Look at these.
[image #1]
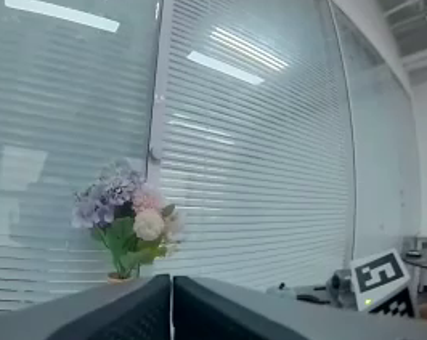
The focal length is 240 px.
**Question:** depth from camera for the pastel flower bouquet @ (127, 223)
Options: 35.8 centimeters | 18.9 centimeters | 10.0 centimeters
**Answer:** 35.8 centimeters

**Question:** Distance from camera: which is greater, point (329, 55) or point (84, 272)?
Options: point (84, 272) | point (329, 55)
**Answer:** point (329, 55)

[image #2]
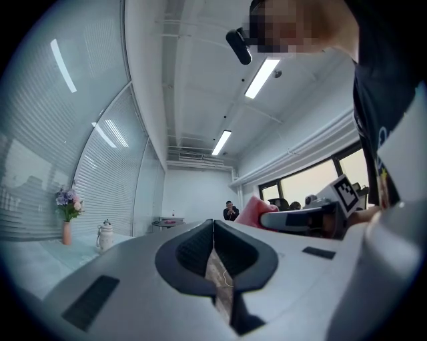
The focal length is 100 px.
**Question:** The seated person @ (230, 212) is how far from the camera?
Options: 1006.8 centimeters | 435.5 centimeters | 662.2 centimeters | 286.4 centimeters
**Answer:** 286.4 centimeters

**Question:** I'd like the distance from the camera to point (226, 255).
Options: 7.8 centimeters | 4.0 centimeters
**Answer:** 7.8 centimeters

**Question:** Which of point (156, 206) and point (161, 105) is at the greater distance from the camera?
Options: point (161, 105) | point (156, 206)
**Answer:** point (156, 206)

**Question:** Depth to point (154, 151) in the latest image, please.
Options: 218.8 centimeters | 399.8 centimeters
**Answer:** 218.8 centimeters

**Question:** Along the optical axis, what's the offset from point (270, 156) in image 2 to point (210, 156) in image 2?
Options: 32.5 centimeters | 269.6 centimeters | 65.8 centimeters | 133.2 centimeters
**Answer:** 133.2 centimeters

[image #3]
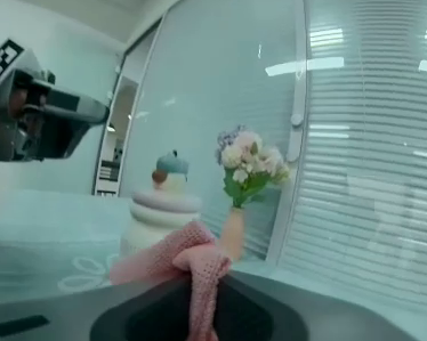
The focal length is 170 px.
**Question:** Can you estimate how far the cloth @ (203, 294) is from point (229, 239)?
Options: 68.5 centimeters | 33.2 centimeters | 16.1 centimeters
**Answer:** 33.2 centimeters

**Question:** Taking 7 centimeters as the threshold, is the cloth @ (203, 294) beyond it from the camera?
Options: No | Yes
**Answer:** Yes

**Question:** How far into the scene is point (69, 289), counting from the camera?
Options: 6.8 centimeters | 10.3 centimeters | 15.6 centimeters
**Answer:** 15.6 centimeters

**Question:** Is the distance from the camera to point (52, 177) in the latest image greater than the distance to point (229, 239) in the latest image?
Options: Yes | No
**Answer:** Yes

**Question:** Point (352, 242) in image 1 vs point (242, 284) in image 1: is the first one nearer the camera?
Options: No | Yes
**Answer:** No

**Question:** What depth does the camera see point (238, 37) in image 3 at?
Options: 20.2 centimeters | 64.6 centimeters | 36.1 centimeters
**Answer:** 64.6 centimeters

